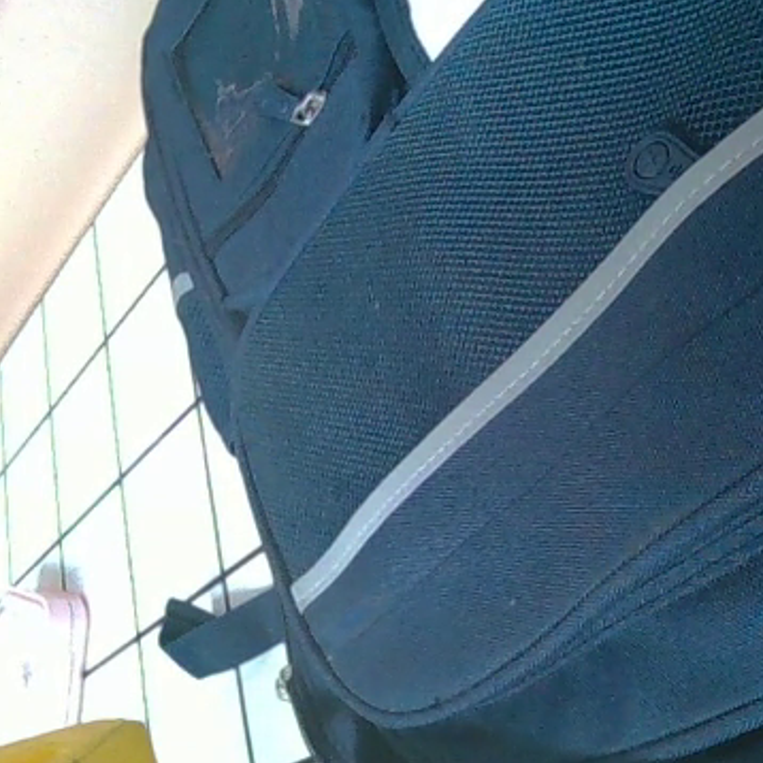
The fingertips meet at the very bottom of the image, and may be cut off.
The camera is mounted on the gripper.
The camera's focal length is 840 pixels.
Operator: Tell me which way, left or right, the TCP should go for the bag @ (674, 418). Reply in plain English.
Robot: Confirmed: right.
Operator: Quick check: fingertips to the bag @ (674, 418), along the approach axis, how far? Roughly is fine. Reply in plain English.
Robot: Estimated 8 cm.
